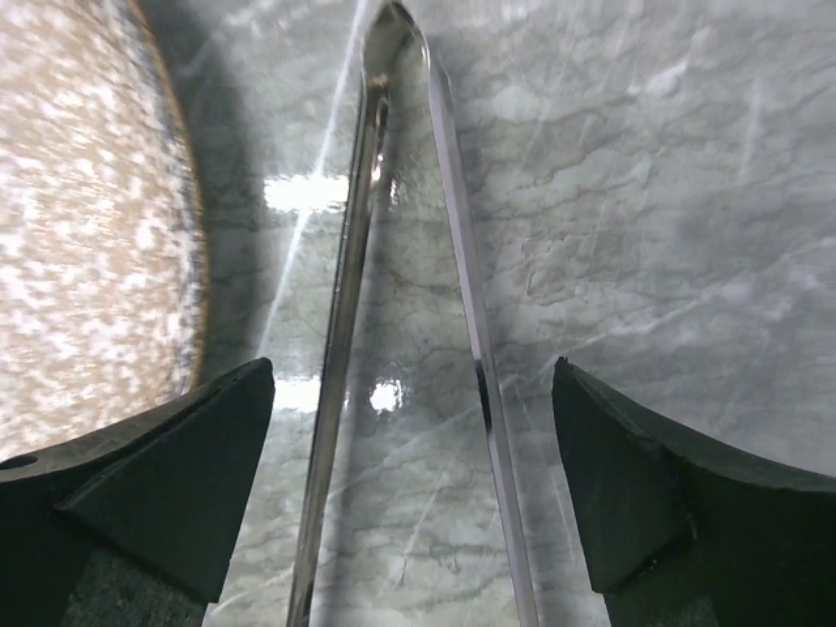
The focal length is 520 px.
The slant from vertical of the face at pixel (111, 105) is 79 degrees.
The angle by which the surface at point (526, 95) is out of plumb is 90 degrees.
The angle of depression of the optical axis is 78 degrees.
